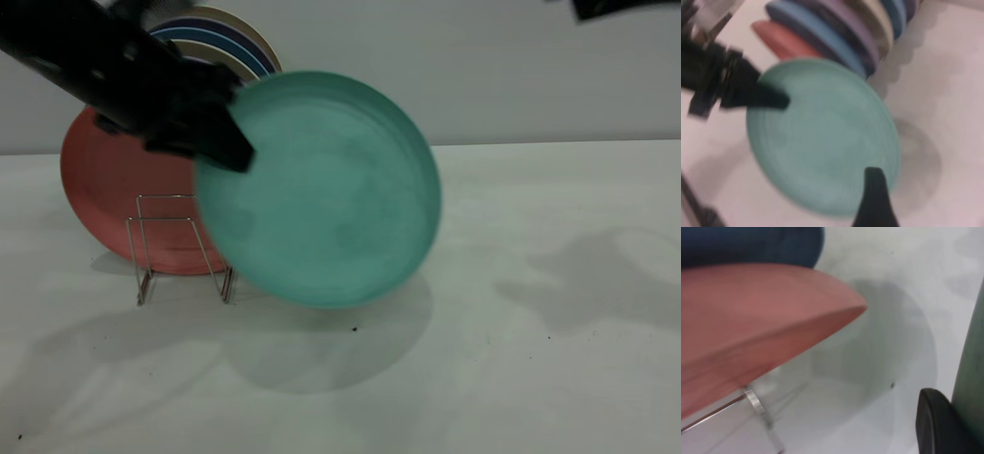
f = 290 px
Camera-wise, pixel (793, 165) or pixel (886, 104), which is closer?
Pixel (793, 165) is closer to the camera.
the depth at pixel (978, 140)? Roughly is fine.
It's roughly 388 millimetres from the lens.
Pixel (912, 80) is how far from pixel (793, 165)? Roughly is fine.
Roughly 239 millimetres.
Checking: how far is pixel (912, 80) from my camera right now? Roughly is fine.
473 millimetres from the camera.
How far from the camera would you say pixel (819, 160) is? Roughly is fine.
About 371 millimetres.
